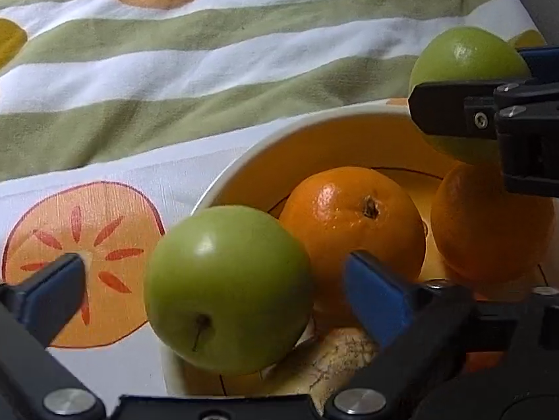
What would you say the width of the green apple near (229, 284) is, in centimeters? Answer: roughly 5.2 cm
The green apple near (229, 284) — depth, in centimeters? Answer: roughly 13.4 cm
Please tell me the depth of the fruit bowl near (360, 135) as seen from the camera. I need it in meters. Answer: roughly 0.224 m
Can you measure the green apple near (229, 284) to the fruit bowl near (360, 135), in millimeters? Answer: roughly 119 mm
